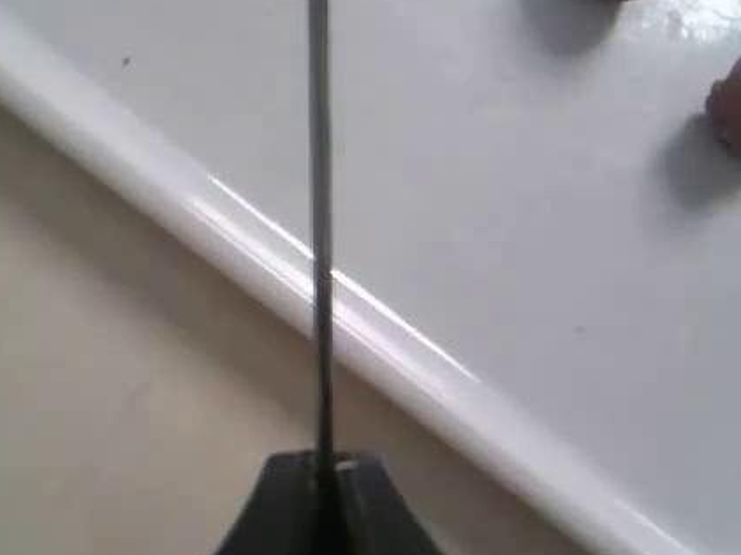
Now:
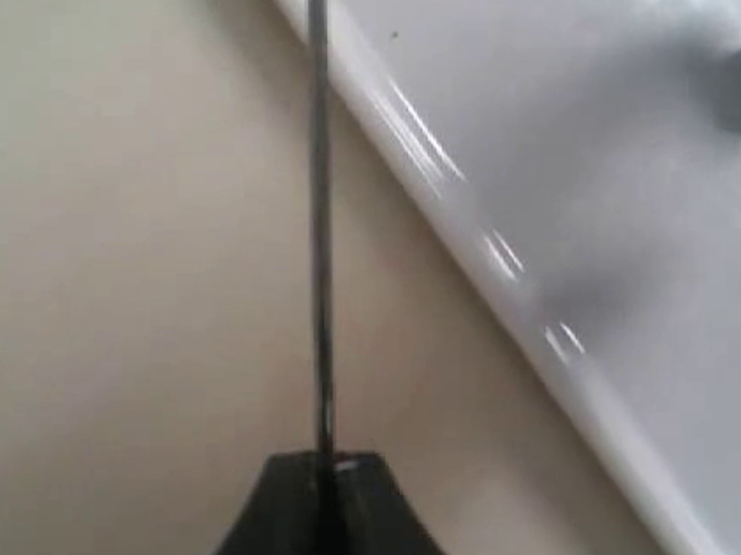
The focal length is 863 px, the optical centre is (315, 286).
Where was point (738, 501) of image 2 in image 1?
[699, 487]
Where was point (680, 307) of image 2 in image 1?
[563, 278]
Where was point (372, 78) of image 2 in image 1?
[106, 121]
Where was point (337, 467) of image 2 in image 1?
on the gripper
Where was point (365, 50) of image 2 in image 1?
[89, 90]
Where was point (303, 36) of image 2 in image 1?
[2, 96]
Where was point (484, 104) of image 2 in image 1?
[259, 111]
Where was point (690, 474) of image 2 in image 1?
[633, 474]
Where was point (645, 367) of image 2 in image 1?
[541, 363]
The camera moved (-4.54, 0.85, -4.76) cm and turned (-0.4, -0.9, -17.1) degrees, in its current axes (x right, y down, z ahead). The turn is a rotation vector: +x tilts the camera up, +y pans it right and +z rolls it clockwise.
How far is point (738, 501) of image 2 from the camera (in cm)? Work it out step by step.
In image 1: (699, 487)
Lens distortion: small
Without the rotation = (699, 487) rotated by (0.4, 0.9, 17.1) degrees = (639, 588)
Shift in x = 639 − 738 = -99 px
Pixels from centre = 639 − 315 = 324 px
Depth = (focal length × move right − pixels from centre × move ahead) / shift = (863 × (-4.54) − 324 × (-4.76)) / (-99) = (-3918.02 − (-1542.24)) / (-99) = -2375.78 / (-99) = 24.0 cm
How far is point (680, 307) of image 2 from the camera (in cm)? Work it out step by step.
In image 1: (563, 278)
Lens distortion: small
Without the rotation = (563, 278) rotated by (0.4, 0.9, 17.1) degrees = (570, 348)
Shift in x = 570 − 680 = -110 px
Pixels from centre = 570 − 315 = 255 px
Depth = (focal length × move right − pixels from centre × move ahead) / shift = (863 × (-4.54) − 255 × (-4.76)) / (-110) = (-3918.02 − (-1213.8)) / (-110) = -2704.22 / (-110) = 24.6 cm
